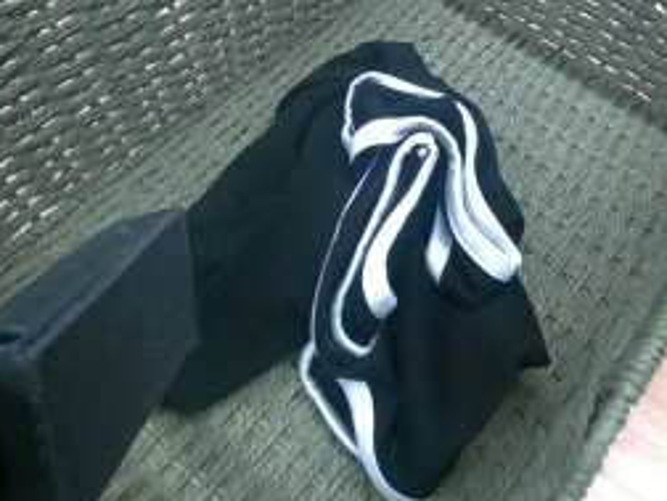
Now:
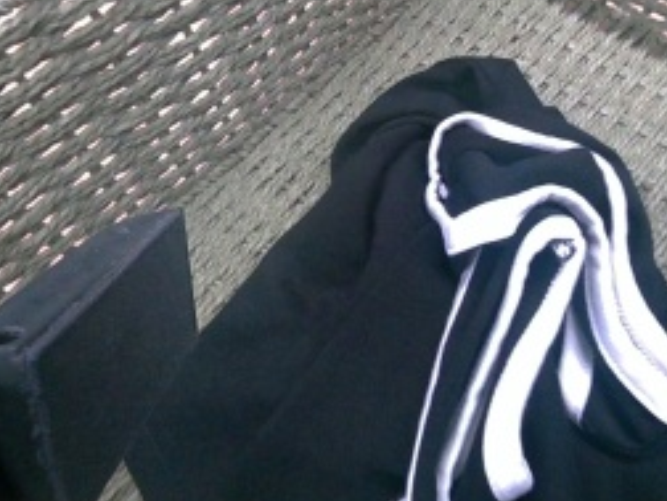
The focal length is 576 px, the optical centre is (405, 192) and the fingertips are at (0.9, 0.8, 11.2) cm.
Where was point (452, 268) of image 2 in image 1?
[354, 175]
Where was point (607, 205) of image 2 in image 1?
[463, 136]
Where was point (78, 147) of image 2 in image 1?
[84, 84]
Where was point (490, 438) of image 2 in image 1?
[367, 272]
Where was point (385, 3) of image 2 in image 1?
[325, 5]
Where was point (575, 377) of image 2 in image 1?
[438, 253]
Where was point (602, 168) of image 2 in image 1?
[461, 112]
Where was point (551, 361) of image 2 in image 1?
[417, 234]
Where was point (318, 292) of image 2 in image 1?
[257, 197]
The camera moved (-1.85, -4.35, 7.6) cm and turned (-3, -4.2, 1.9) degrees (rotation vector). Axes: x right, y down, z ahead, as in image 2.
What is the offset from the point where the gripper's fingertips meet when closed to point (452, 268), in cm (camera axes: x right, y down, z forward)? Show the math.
Same point in image 1: (354, 175)
Lens distortion: small
Without the rotation = (354, 175) rotated by (3, 4.2, -1.9) degrees = (395, 146)
Parallax in y = 146 - 268 = -122 px
Pixels from centre = 146 - 192 = -46 px
Depth = (focal length * move down - pixels from centre * move ahead) / parallax = (576 * (-4.35) - (-46) * 7.6) / (-122) = (-2505.6 - (-349.6)) / (-122) = -2156 / (-122) = 17.7 cm
Right of the camera = (x - centre x) * depth / focal length = (452 - 405) * 17.7 / 576 = 1.4 cm
Down from the camera = (y - centre y) * depth / focal length = (268 - 192) * 17.7 / 576 = 2.3 cm
Offset = (right, down, depth) - fingertips = (1.4, 2.3, 17.7) - (0.9, 0.8, 11.2) = (0.5, 1.5, 6.5) cm
Between the fingers? no
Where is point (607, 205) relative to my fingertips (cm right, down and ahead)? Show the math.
Same point in image 1: (463, 136)
Lens distortion: small
Without the rotation = (463, 136) rotated by (3, 4.2, -1.9) degrees = (504, 102)
Parallax in x = 504 - 607 = -103 px
Pixels from centre = 504 - 405 = 99 px
Depth = (focal length * move right - pixels from centre * move ahead) / parallax = (576 * (-1.85) - 99 * 7.6) / (-103) = (-1065.6 - 752.4) / (-103) = -1818 / (-103) = 17.7 cm
Right of the camera = (x - centre x) * depth / focal length = (607 - 405) * 17.7 / 576 = 6.2 cm
Down from the camera = (y - centre y) * depth / focal length = (205 - 192) * 17.7 / 576 = 0.4 cm
Offset = (right, down, depth) - fingertips = (6.2, 0.4, 17.7) - (0.9, 0.8, 11.2) = (5.3, -0.4, 6.5) cm
Between the fingers? no
